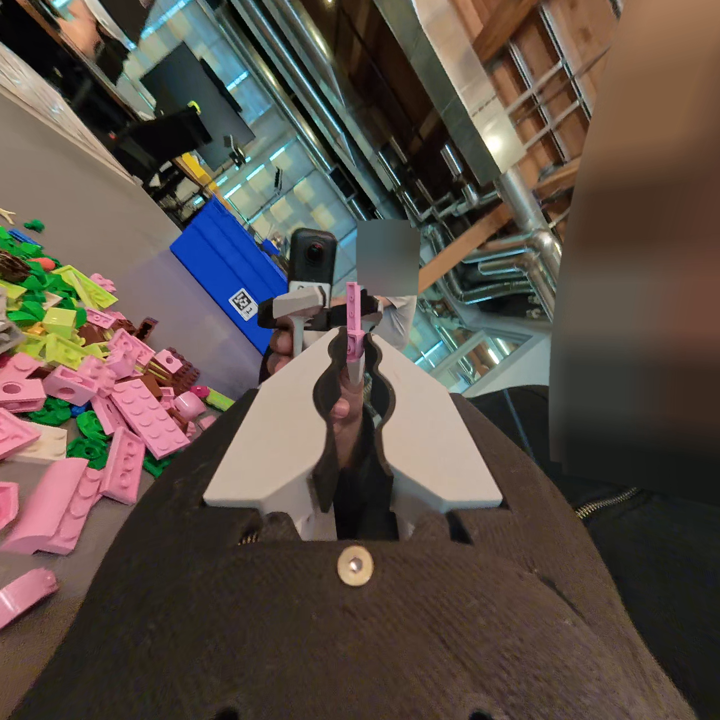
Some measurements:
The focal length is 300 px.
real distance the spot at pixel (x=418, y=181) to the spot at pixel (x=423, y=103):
33.9 inches
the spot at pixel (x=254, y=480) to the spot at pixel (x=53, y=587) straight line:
3.1 inches
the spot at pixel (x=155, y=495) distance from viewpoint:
2.5 inches
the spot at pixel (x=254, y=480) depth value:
2.7 inches
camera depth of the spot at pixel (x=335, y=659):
1.6 inches
